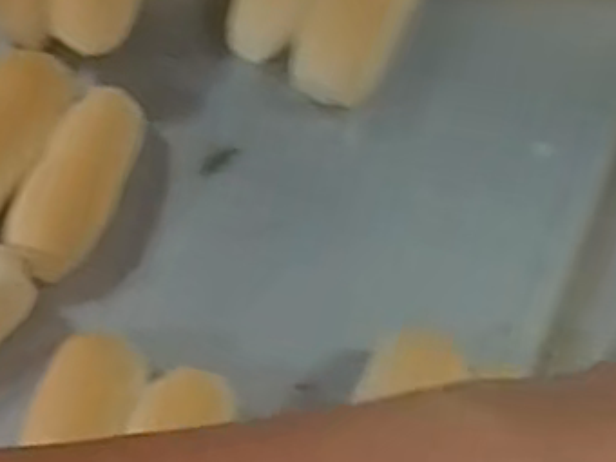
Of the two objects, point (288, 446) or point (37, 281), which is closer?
point (288, 446)

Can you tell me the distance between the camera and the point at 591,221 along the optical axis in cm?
46.9

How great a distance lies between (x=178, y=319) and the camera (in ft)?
1.47

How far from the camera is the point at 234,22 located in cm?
48.7

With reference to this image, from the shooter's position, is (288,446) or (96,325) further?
(96,325)

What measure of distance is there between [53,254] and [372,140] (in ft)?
0.50

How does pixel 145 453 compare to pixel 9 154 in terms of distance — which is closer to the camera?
pixel 145 453

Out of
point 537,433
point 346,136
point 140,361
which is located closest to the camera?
point 537,433

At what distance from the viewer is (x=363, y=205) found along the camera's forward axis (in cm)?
47.7

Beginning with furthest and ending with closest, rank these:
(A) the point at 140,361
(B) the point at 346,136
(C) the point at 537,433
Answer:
(B) the point at 346,136, (A) the point at 140,361, (C) the point at 537,433

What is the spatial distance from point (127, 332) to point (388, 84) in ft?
0.55

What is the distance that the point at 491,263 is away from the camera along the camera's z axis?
1.530 ft

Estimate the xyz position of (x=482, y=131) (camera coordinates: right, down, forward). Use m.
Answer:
(0.080, -0.046, 0.487)

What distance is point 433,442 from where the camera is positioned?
8.32 inches

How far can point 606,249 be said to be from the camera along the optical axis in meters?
0.46

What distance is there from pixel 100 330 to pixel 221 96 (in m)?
0.12

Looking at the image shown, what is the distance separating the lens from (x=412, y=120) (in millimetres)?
490

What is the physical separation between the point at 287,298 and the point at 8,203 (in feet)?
0.42

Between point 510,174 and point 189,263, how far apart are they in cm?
15.0

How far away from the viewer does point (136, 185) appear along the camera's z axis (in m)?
0.47

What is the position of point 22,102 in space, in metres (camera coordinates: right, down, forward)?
(-0.124, -0.056, 0.457)

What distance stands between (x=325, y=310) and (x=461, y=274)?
0.06 metres

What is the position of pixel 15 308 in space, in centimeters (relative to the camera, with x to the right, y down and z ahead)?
(-12.5, 3.3, 44.3)
